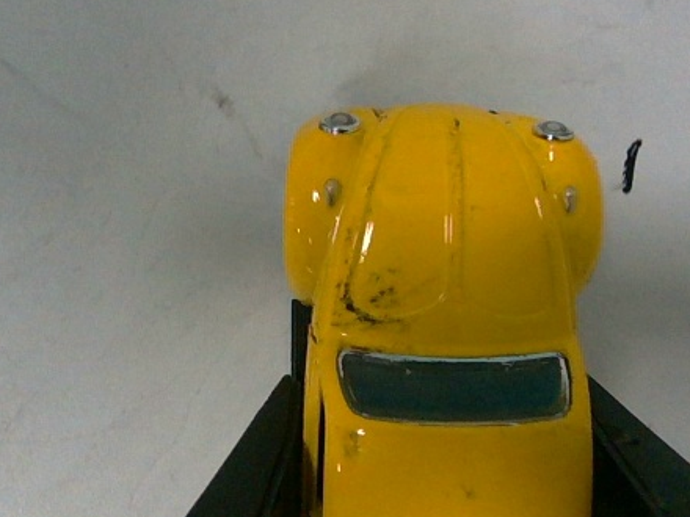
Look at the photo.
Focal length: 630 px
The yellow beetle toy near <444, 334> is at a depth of 7.9 centimeters.
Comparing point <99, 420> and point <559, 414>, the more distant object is point <99, 420>.
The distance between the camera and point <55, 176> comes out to 10.5 centimeters.
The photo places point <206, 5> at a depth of 10.6 centimeters.
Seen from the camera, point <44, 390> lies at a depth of 10.6 centimeters.
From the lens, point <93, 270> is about 10.6 centimeters away.
